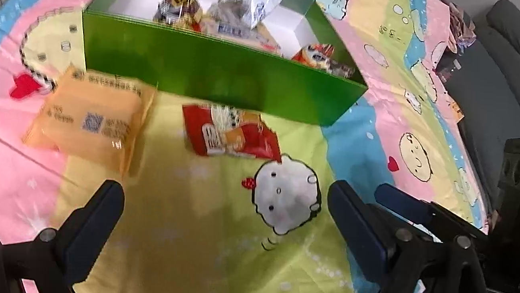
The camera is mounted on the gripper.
[request] Dragging the mouse pointer from the red packet at (218, 130) to the orange-yellow packet at (93, 115) in this image, which way would it move, right or left?
[reply] Left
[request] If a strip of tape covers one side edge of the picture far enough to hide the red packet at (218, 130) but not the orange-yellow packet at (93, 115), which edge is it on: right or left?
[reply] Right
[request] Which side of the image, left or right, is nearer to the green box at (124, 43)?
[reply] Left
